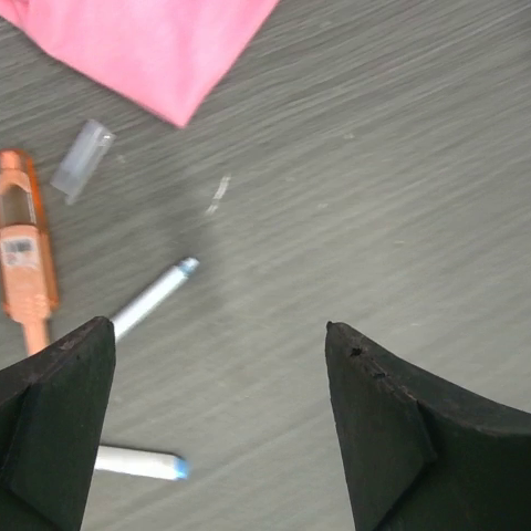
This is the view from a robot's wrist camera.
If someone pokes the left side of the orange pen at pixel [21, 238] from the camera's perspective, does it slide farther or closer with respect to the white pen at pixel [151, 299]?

closer

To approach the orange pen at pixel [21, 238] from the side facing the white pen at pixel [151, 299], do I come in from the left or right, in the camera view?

right

